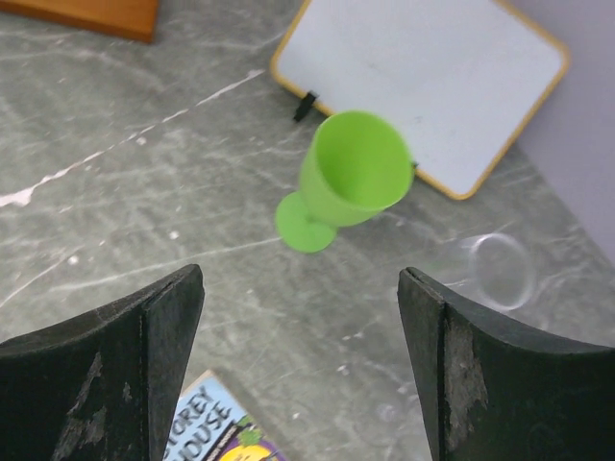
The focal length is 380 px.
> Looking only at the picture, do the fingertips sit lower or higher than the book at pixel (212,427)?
higher
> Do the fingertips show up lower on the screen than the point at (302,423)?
no
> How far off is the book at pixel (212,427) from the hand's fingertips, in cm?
~26.2cm
